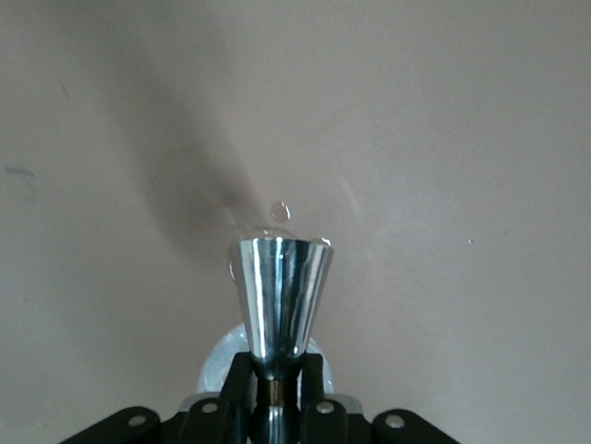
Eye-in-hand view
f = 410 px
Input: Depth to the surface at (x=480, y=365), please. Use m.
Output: Roughly 0.421 meters
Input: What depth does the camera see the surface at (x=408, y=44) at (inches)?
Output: Roughly 11.3 inches
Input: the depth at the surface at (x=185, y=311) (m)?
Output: Roughly 0.374 meters
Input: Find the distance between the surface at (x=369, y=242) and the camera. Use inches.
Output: Roughly 13.9 inches
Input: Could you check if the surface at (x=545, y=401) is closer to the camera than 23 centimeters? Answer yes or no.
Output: No
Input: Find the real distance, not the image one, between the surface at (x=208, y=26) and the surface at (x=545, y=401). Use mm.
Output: Roughly 509 millimeters
